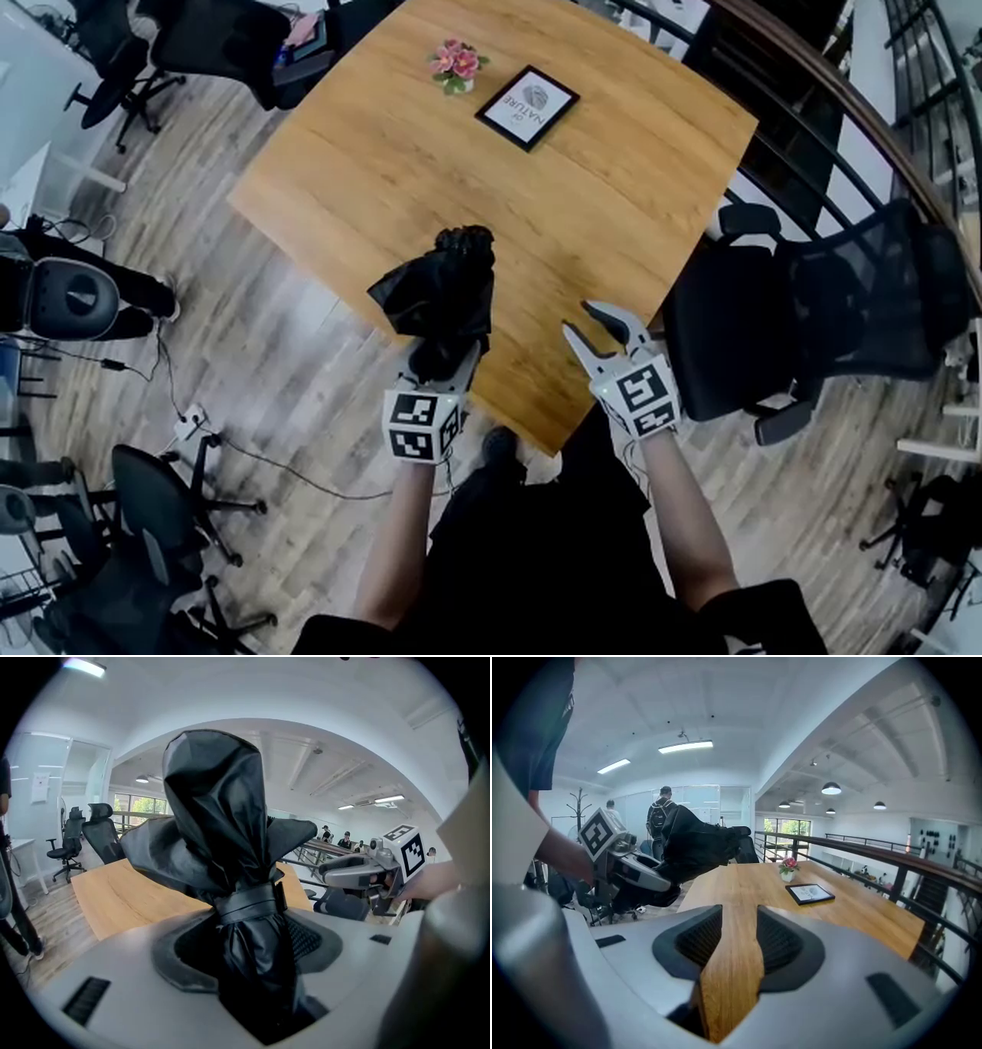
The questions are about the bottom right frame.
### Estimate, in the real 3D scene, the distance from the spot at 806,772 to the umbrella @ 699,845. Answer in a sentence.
The 3D distance between the spot at 806,772 and the umbrella @ 699,845 comes to 530 cm.

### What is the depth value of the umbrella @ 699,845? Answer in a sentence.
The umbrella @ 699,845 appears at a camera distance of 20 cm.

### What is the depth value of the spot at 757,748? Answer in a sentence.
In camera coordinates, the spot at 757,748 has a depth of 277 cm.

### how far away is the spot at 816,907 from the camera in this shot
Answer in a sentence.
From the lens, the spot at 816,907 is about 40 cm away.

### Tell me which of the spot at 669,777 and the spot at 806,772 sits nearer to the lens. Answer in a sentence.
In this photo, of the spot at 669,777 and the spot at 806,772, the one closer to the camera is the spot at 669,777.

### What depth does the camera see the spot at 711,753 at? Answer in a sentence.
Looking through the camera, the spot at 711,753 is about 284 cm away.

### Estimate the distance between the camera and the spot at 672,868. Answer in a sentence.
The range from the camera to the spot at 672,868 is 19 cm.

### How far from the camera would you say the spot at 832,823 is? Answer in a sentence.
Measured from the camera, the spot at 832,823 is 589 cm away.

